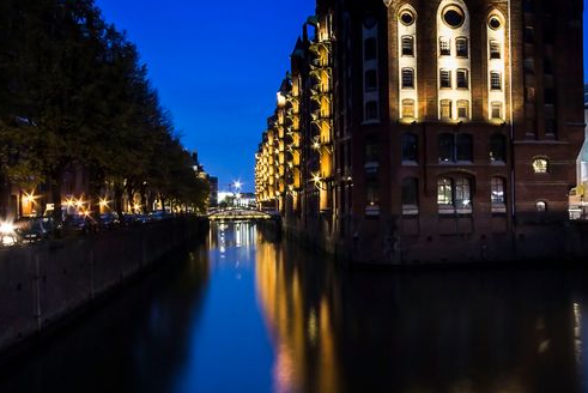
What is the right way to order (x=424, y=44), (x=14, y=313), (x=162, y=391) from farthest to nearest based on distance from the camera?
(x=424, y=44), (x=14, y=313), (x=162, y=391)

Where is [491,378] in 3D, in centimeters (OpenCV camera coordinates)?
(707, 645, 1973)

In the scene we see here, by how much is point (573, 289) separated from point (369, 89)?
25.2 meters

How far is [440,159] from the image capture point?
5149cm

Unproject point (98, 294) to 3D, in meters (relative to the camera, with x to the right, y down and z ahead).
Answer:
(-12.28, 6.24, 38.42)

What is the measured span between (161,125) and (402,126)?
29.9 metres

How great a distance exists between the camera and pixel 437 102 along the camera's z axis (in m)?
51.7

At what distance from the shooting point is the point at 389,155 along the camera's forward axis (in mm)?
50604

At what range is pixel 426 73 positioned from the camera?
169ft

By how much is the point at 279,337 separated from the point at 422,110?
30.1 metres

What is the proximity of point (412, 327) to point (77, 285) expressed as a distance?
62.6 ft

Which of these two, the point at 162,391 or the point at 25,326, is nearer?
the point at 162,391

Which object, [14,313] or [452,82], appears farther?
[452,82]

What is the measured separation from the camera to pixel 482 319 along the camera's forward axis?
2972cm

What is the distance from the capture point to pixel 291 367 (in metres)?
22.8

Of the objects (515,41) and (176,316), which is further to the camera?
(515,41)

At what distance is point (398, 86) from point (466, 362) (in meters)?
33.8

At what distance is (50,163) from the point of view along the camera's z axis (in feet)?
118

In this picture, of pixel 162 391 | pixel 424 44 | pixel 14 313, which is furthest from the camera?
pixel 424 44

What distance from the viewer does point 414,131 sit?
51308mm

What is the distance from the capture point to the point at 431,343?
82.4ft

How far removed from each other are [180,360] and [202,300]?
49.8 feet

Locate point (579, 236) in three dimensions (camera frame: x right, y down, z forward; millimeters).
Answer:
(27734, 3865, 52929)
